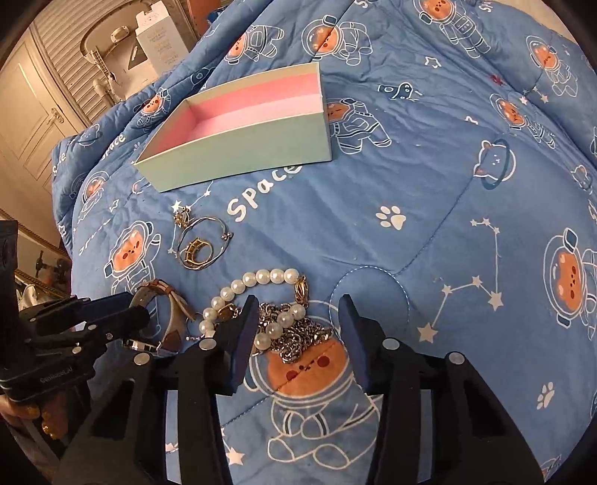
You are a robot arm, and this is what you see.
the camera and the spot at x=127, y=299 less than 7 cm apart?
no
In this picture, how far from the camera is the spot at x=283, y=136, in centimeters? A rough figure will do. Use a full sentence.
The estimated depth of the spot at x=283, y=136 from the camera is 17 cm.
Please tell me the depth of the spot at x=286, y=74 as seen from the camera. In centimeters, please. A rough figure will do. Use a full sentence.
The range from the camera to the spot at x=286, y=74 is 23 cm.
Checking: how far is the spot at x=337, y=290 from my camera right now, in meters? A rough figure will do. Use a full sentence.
The estimated depth of the spot at x=337, y=290 from the camera is 0.14 m.
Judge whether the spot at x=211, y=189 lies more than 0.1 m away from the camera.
yes
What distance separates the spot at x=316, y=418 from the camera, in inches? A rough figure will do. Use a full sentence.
The camera sees the spot at x=316, y=418 at a depth of 4 in.
